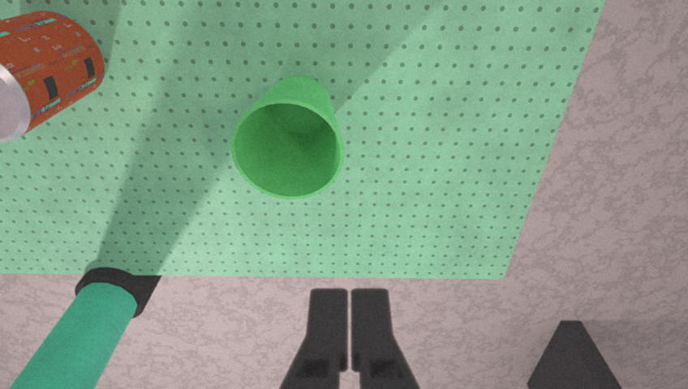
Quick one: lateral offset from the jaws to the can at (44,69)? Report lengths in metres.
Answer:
Probably 0.224 metres left.
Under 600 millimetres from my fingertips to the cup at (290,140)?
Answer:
yes
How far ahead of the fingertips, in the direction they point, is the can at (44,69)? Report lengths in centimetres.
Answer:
Roughly 21.6 centimetres ahead of the tips.
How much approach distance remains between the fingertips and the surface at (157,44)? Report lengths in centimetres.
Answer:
Still 29.4 centimetres.
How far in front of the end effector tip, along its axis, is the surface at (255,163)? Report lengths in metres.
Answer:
Approximately 0.215 metres.
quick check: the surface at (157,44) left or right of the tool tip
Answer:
Left!
